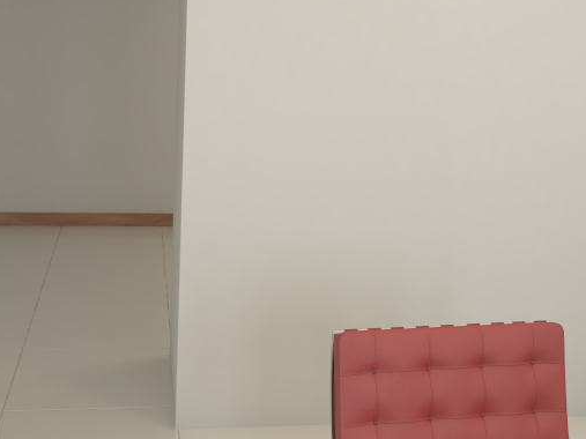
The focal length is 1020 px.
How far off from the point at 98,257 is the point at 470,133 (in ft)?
10.7

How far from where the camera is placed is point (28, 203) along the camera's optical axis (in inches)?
288

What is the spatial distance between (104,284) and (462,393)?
347 cm

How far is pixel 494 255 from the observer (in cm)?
420

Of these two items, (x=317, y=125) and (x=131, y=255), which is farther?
(x=131, y=255)

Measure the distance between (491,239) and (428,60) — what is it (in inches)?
31.1

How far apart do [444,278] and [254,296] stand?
0.78 m

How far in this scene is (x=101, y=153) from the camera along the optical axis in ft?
24.0

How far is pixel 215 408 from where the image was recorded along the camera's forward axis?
4172 millimetres

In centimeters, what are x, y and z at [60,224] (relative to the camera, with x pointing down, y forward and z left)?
(3, 736, 165)

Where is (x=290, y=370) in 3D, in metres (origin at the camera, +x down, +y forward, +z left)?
(0.60, 4.18, 0.01)

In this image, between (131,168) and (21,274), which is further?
(131,168)

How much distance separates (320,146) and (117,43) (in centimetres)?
355

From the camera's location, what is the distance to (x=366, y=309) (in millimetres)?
4169

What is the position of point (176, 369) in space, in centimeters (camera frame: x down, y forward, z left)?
(59, 416, 46)

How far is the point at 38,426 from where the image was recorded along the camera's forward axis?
415 cm

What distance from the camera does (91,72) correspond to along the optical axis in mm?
7161

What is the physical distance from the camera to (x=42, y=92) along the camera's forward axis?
7.14 meters

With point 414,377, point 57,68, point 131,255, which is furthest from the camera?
point 57,68

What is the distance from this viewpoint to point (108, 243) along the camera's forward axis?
22.8ft

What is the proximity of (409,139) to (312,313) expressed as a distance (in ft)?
2.62

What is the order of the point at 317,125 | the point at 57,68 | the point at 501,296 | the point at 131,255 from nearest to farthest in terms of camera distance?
the point at 317,125
the point at 501,296
the point at 131,255
the point at 57,68

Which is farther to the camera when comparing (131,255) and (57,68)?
(57,68)
